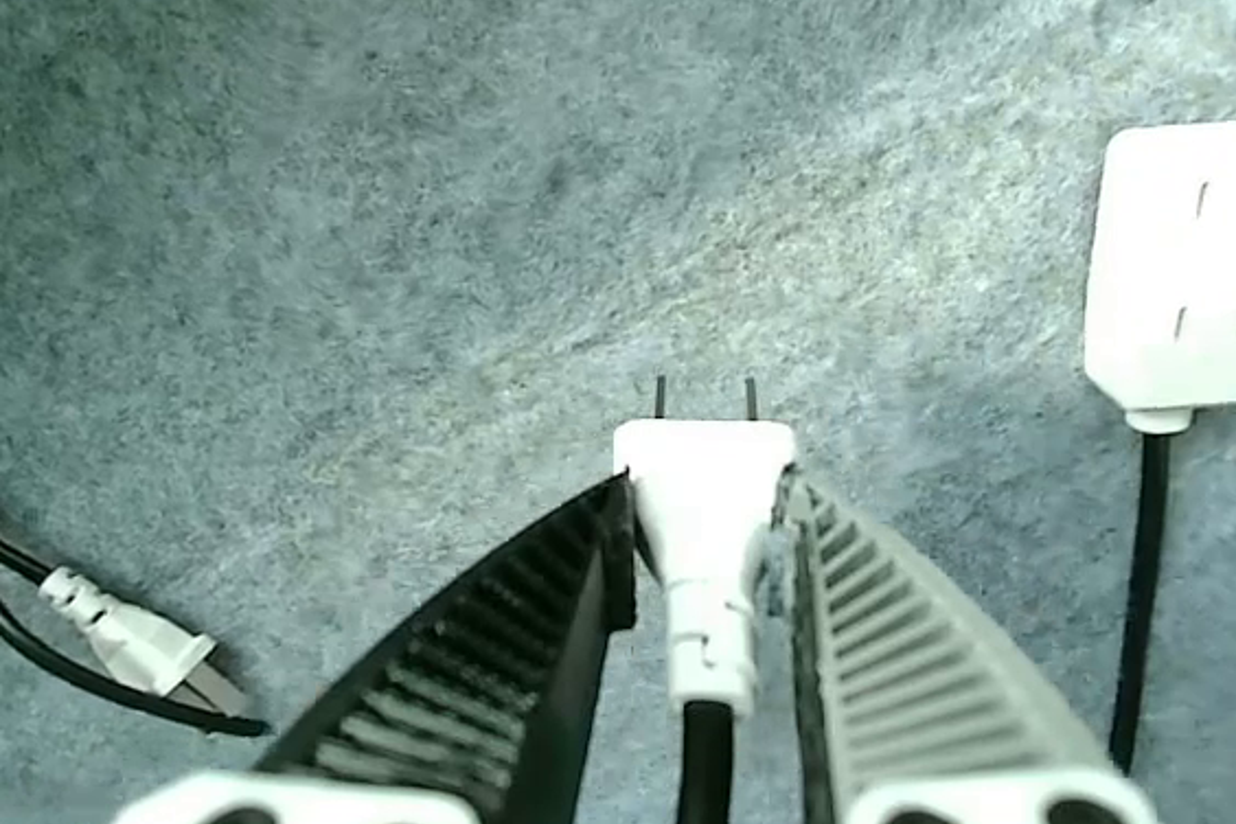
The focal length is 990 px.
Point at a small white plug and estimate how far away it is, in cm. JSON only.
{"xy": [141, 645], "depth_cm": 22.8}
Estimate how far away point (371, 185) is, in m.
0.203
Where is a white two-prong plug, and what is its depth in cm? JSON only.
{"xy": [702, 538], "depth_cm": 12.6}
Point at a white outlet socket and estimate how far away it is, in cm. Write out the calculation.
Position in the image: (1202, 266)
Opposite edges: (1176, 411), (1217, 123)
Span in pixels = √((1217 - 1176)² + (411 - 123)²) = 291 px
Actual span ≈ 5.1 cm
Depth = focal length · actual span / span in pixels = 990 · 5.1 / 291 = 17.4 cm
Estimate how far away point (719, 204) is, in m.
0.196
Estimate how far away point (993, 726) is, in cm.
8.4
